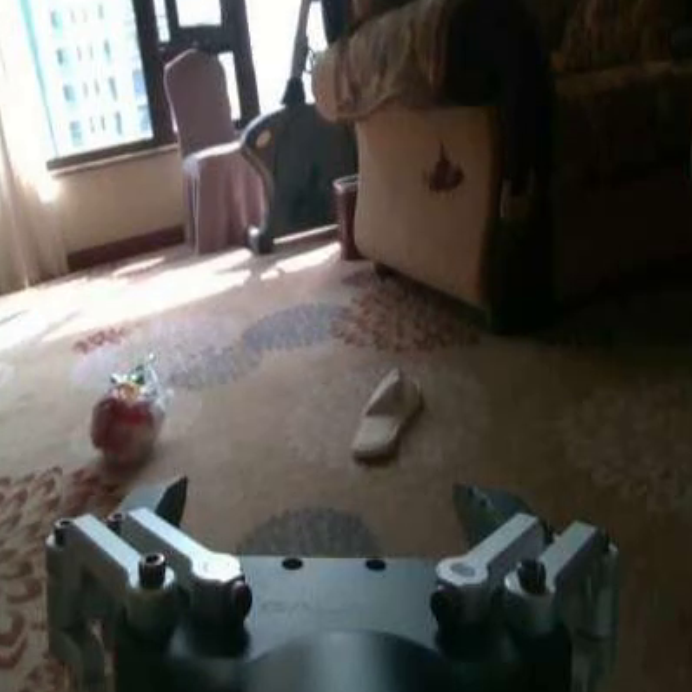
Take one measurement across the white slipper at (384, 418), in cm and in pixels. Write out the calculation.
Physical size ≈ 9.8 cm
Opposite edges: (365, 407), (405, 431)
Size in the image = √((405 − 365)² + (431 − 407)²) = 47 px
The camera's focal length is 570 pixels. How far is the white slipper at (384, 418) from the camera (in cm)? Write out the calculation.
Distance from the camera = focal length × physical size ÷ size in the image = 570 × 9.8 ÷ 47 = 118.9 cm
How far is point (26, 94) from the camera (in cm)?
332.9
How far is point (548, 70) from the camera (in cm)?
135.6
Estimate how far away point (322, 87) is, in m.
1.99
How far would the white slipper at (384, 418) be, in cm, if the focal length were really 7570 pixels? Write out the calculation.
Distance from the camera = focal length × physical size ÷ size in the image = 7570 × 9.8 ÷ 47 = 1578.4 cm
